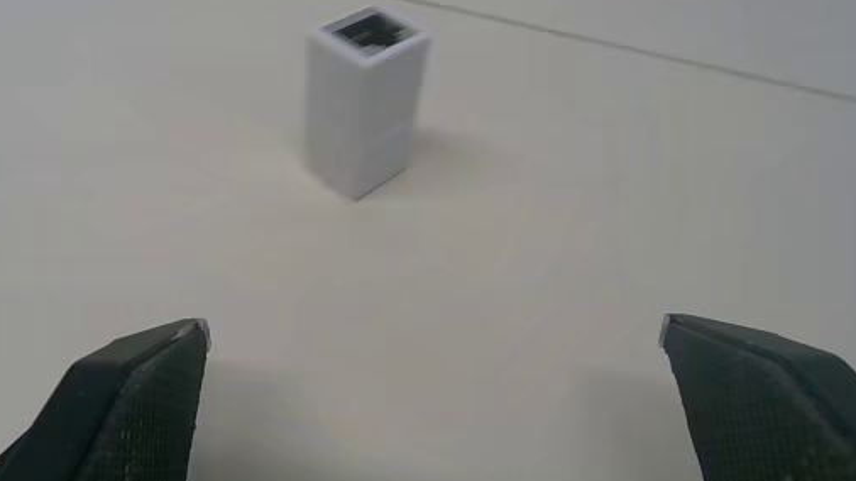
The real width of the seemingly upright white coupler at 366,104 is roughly 1 inch.
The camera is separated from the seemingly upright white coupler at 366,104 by 5 inches.
